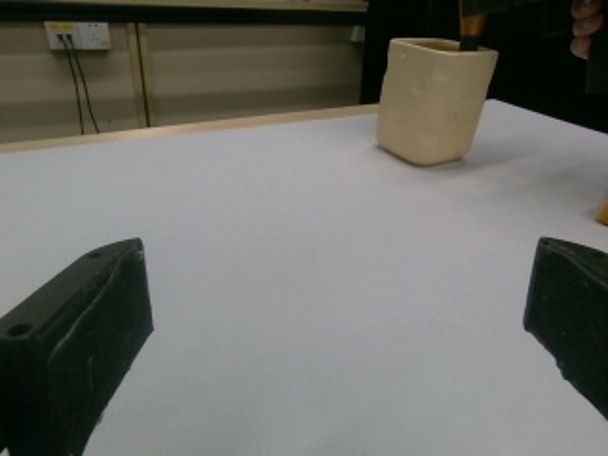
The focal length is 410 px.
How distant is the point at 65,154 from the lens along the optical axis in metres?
0.380

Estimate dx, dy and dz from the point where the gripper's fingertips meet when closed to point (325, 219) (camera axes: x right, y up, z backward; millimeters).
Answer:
(9, 14, -201)

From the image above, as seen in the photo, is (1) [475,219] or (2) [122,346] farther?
(1) [475,219]

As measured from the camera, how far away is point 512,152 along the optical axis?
47.2 cm

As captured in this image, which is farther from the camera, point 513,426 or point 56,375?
point 513,426

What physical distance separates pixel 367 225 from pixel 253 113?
148.8 cm

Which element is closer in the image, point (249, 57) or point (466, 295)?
point (466, 295)

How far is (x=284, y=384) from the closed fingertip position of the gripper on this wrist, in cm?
9.8

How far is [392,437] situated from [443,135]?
30.4 centimetres

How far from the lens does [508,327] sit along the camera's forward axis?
229 millimetres

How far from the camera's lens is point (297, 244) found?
0.284m

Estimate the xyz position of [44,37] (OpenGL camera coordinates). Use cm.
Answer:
(-76.9, 56.6, -119.6)

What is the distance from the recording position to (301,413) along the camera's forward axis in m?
0.175

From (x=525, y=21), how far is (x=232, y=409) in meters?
1.078

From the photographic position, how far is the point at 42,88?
4.126 feet

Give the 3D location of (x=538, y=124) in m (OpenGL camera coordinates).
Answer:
(0.326, 0.144, -0.578)

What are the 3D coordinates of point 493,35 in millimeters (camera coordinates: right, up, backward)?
(462, 472, -1014)

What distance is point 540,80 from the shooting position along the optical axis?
3.085ft

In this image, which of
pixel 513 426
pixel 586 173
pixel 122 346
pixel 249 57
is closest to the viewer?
pixel 122 346

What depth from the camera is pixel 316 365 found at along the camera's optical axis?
197 millimetres

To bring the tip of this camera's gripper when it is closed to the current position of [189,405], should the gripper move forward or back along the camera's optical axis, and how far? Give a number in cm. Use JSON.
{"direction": "forward", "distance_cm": 6.0}

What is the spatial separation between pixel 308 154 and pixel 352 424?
0.295m

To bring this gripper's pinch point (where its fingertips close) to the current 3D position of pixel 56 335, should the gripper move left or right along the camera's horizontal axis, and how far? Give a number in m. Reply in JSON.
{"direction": "left", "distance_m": 0.044}

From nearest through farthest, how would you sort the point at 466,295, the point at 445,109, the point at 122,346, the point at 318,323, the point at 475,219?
the point at 122,346
the point at 318,323
the point at 466,295
the point at 475,219
the point at 445,109

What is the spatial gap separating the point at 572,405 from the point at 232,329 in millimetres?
164

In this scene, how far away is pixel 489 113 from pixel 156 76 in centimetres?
120.4

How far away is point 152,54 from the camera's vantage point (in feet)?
4.586
